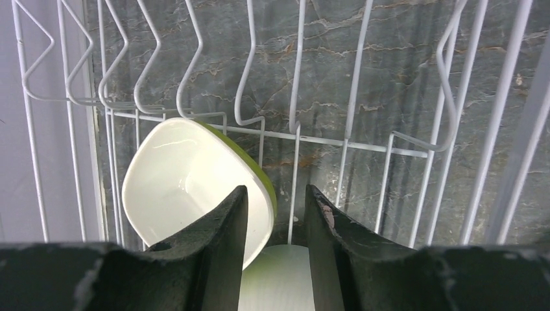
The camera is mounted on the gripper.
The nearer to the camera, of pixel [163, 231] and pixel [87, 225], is pixel [163, 231].
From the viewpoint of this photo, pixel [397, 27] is one hundred eighty-three millimetres away.
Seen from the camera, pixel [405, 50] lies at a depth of one hundred eighty-four millimetres.
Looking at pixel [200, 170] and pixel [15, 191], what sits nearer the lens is pixel [200, 170].
